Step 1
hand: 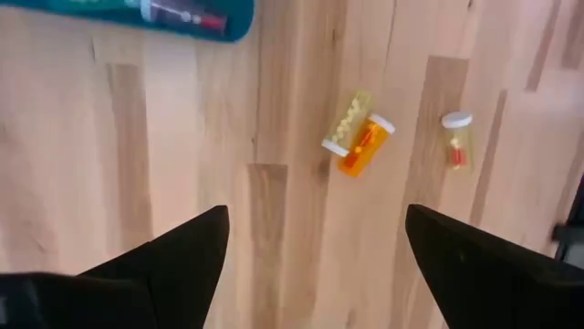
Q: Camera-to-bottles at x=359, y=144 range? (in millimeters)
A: 285 mm
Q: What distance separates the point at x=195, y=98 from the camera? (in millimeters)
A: 264 mm
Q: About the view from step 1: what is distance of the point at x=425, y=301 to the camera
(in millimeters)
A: 373 mm
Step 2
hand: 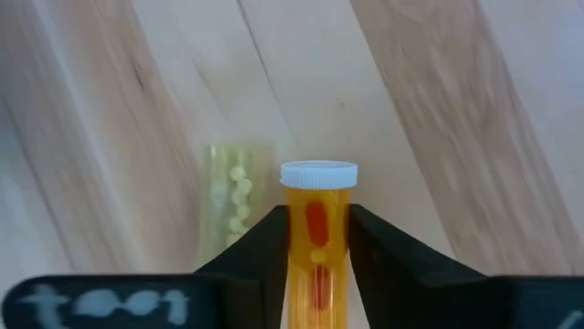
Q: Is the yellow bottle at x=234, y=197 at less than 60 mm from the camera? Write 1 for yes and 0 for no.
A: 0
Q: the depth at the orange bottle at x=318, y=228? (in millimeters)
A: 98 mm
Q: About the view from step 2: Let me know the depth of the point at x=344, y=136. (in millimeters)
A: 124 mm
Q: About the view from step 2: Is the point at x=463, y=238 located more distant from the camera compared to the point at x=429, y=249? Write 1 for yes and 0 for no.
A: 1
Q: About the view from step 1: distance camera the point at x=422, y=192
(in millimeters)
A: 329 mm
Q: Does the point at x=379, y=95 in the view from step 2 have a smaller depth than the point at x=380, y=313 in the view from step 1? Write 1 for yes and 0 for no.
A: 1
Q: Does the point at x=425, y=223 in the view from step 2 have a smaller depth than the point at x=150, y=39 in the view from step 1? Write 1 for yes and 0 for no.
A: 1
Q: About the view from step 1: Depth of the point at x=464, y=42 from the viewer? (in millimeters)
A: 289 mm
